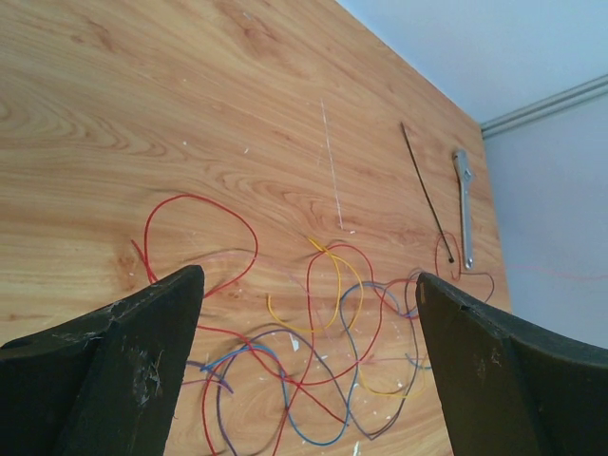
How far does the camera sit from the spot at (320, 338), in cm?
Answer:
Depth: 37.7 centimetres.
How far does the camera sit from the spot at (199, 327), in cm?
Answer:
Depth: 28.9 centimetres.
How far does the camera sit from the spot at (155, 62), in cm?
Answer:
Depth: 31.1 centimetres.
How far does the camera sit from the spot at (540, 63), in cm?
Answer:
Depth: 72.6 centimetres.
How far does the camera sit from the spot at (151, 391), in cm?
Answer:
Depth: 10.4 centimetres.
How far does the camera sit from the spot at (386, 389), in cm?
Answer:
Depth: 43.3 centimetres.
